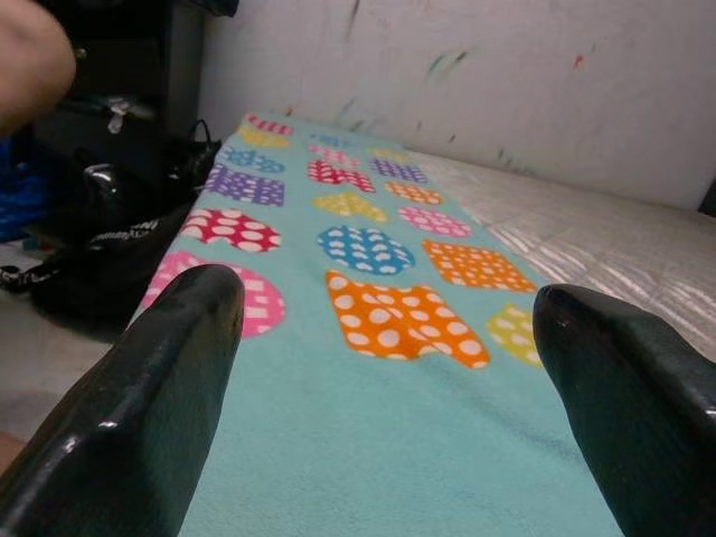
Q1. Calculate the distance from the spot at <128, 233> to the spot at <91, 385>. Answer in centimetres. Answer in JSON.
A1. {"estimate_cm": 91.6}

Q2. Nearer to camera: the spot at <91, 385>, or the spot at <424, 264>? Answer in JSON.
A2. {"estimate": "spot at <91, 385>"}

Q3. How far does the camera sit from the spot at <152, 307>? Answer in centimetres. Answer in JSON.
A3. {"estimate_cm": 7.9}

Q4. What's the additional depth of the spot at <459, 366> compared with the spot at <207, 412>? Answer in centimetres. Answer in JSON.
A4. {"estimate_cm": 29.5}

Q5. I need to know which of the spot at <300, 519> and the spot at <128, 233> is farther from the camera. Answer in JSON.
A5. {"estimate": "spot at <128, 233>"}

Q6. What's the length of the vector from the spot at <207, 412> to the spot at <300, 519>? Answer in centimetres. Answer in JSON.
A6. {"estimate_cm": 17.2}

